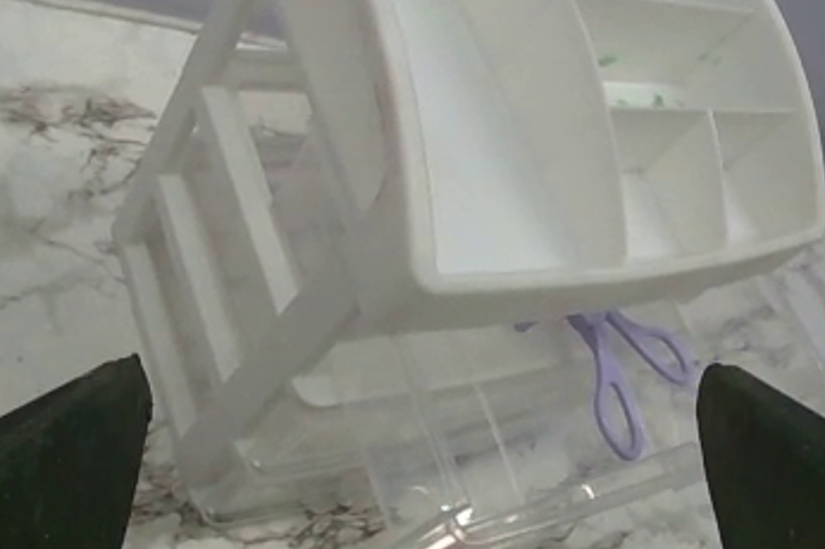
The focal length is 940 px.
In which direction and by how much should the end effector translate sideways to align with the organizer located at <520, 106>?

3.1cm right.

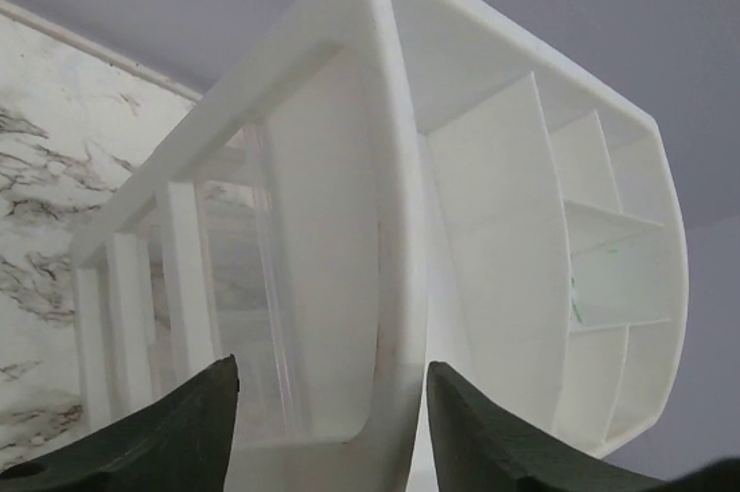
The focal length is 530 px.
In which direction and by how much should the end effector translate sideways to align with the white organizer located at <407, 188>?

1.9cm right.

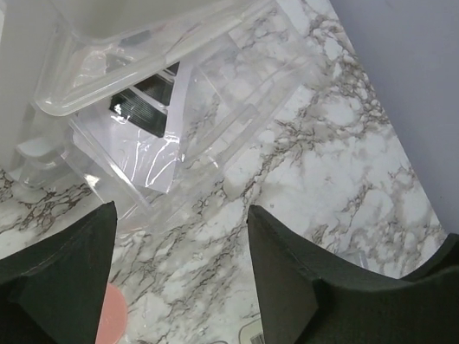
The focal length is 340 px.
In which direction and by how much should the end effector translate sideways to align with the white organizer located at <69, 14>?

3.1cm left.

